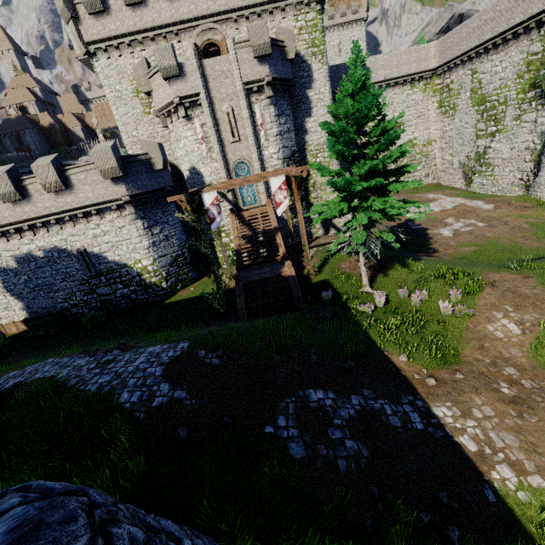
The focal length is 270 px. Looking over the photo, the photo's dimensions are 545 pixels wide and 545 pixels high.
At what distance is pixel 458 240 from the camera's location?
20062 millimetres

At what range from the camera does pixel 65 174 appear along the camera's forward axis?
1838 centimetres

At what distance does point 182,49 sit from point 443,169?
32.5 m

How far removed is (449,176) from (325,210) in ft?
98.1

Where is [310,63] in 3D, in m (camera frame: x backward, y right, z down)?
(-24.12, 3.35, -18.51)

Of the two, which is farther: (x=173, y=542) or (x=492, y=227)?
(x=492, y=227)

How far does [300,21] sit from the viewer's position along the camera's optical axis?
23.0 m

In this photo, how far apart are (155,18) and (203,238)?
2019 centimetres

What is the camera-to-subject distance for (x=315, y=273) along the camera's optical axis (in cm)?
1688

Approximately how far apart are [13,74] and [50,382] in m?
82.0

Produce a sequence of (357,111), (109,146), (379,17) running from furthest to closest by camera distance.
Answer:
(379,17) → (109,146) → (357,111)

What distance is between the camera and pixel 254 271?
17.0 meters

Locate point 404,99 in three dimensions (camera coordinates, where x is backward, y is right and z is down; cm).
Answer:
(-3319, 1602, -2111)

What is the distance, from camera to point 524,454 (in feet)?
22.5

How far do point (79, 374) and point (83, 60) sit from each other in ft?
313

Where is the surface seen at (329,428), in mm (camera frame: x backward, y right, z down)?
(-7324, 1545, 4200)

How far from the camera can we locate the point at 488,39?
24.8 m

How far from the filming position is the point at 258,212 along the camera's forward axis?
2148 centimetres

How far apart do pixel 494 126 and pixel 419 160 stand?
9.02 m

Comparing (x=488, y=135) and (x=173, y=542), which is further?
(x=488, y=135)

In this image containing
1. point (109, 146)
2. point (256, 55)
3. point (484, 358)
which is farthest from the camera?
point (256, 55)

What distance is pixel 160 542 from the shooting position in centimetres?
332
